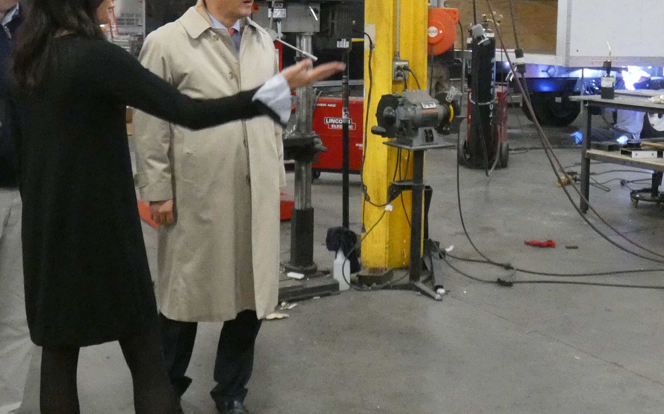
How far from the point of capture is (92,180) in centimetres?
210

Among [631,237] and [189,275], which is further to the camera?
[631,237]

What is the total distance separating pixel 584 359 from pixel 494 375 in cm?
46

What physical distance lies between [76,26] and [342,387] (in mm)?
1861

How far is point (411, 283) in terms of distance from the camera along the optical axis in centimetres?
457

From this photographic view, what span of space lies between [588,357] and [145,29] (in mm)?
6486

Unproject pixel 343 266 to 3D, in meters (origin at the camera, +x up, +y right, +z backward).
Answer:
(-0.30, 0.06, -4.54)

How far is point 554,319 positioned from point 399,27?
168cm

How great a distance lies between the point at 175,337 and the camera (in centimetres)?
294

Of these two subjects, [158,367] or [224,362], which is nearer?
[158,367]

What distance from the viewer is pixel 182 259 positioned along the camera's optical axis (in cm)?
281

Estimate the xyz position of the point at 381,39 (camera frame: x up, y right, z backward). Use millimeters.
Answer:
(891, 265, -4518)

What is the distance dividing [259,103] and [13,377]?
4.79 ft

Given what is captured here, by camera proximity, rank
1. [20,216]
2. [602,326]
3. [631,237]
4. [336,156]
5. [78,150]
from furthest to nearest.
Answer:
[336,156] → [631,237] → [602,326] → [20,216] → [78,150]

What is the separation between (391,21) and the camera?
14.7 ft

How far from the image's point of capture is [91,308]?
2143 millimetres

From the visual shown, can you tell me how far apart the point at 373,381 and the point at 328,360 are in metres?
0.28

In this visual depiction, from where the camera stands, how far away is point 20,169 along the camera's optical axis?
242cm

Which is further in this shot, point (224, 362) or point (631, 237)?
point (631, 237)

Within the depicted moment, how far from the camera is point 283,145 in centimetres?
393

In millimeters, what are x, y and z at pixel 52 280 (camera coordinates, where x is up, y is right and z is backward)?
(-179, -688, -2132)

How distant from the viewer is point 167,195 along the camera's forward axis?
274 centimetres

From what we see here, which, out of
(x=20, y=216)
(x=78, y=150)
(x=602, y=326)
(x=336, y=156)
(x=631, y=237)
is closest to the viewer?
(x=78, y=150)
